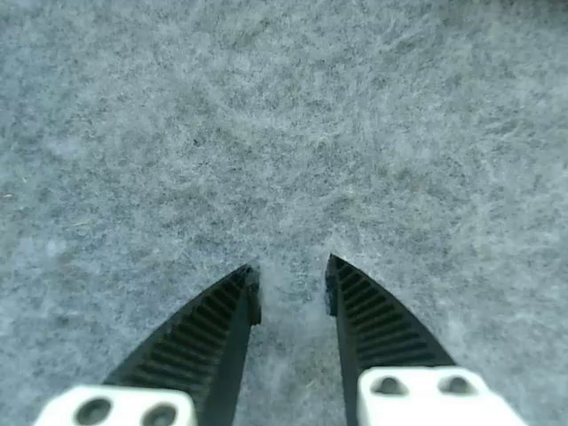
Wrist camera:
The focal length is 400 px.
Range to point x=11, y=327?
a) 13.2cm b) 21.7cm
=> a
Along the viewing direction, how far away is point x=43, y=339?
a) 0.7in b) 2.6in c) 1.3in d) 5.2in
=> d
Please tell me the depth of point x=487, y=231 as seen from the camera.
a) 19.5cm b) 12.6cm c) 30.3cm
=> b
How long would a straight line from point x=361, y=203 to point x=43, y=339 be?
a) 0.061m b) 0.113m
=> b
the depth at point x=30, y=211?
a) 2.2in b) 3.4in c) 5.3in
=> c
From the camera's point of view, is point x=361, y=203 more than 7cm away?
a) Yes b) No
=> a
